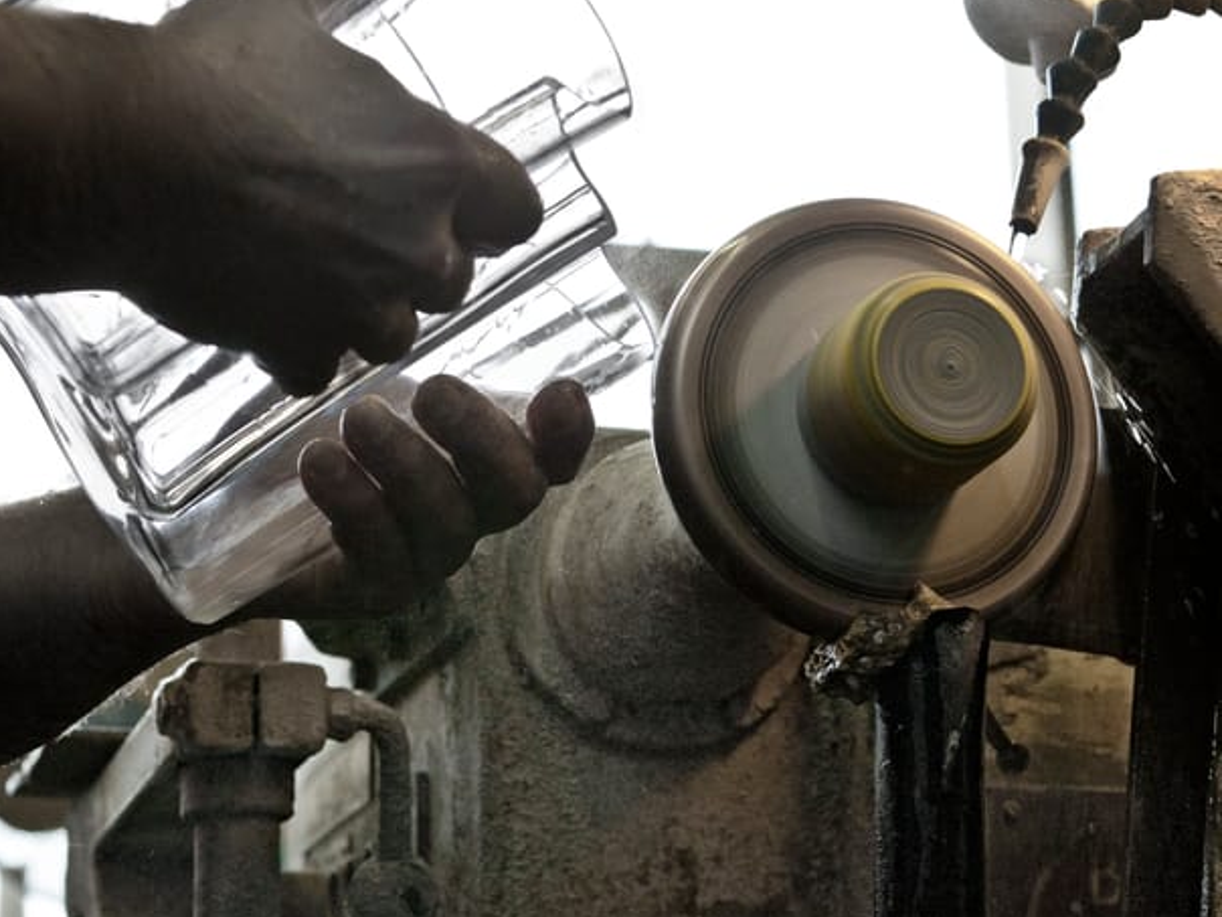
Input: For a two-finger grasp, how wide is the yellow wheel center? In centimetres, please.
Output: Close to 8 cm.
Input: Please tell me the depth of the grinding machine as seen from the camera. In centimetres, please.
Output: Approximately 121 cm.
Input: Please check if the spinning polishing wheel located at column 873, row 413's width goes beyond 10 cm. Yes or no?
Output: yes
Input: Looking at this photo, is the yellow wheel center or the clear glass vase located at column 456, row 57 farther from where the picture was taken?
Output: Looks like the yellow wheel center.
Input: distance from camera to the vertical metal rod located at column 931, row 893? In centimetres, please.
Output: 90 cm, roughly.
